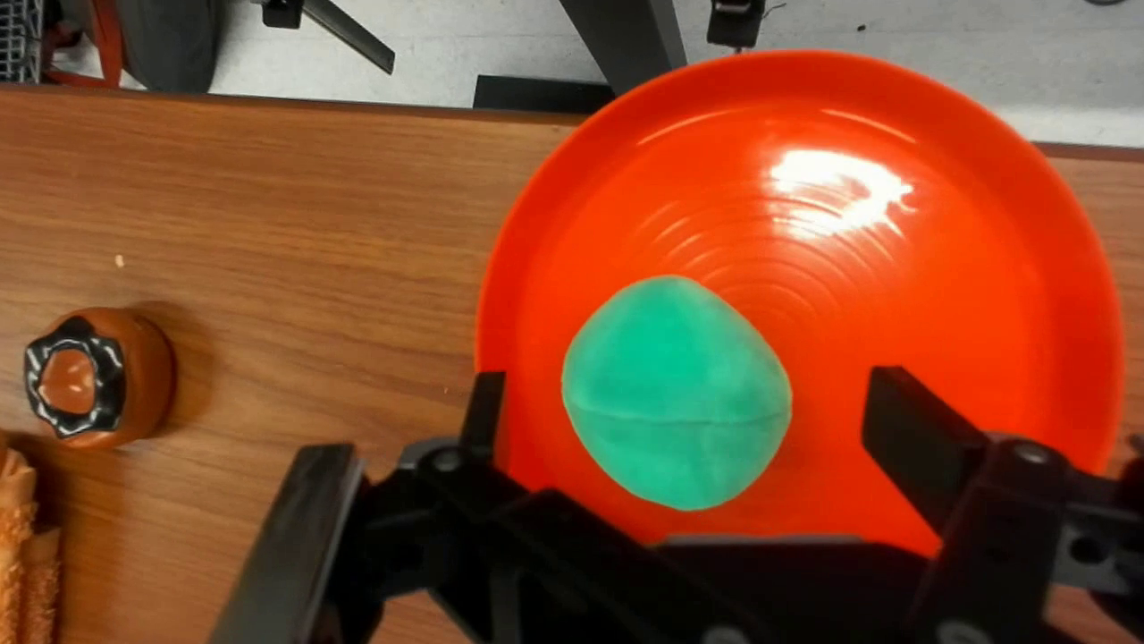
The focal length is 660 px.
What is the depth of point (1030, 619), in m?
0.072
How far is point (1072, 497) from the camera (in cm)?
11.0
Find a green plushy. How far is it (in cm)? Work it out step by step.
Location: (677, 394)
Opposite edges: (593, 314), (757, 478)
Span in pixels = sqrt((757 - 593)^2 + (478 - 314)^2) = 232 px
Physical span: about 6.5 cm
Distance = focal length * physical span / span in pixels = 660 * 6.5 / 232 = 18.5 cm
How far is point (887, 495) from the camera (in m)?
0.212
